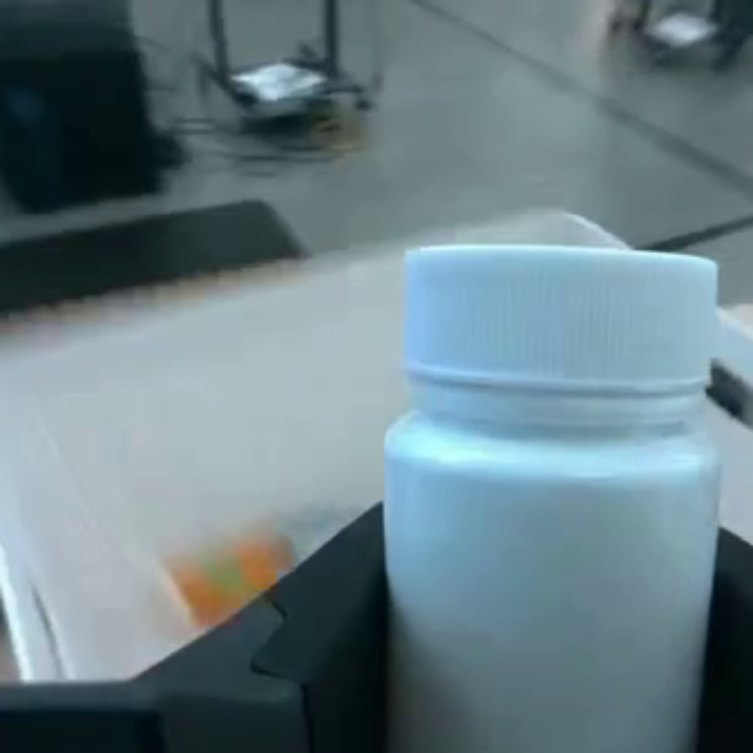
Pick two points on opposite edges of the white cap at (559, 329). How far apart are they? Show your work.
Physical size ≈ 1.2 cm
Opposite edges: (557, 390), (562, 250)
Size in the image = √((562 - 557)² + (390 - 250)²) = 140 px
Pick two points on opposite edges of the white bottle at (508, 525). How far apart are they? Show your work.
Physical size ≈ 3.4 cm
Opposite edges: (385, 525), (716, 525)
Size in the image = 716 - 385 = 331 px
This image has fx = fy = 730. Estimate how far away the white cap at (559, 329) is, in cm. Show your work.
Distance from the camera = focal length × physical size / size in the image = 730 × 1.2 / 140 = 6.3 cm
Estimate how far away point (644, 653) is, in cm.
7.1
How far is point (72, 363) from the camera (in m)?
0.36
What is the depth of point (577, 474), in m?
0.07
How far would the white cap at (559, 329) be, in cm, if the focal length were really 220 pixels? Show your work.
Distance from the camera = focal length × physical size / size in the image = 220 × 1.2 / 140 = 1.9 cm
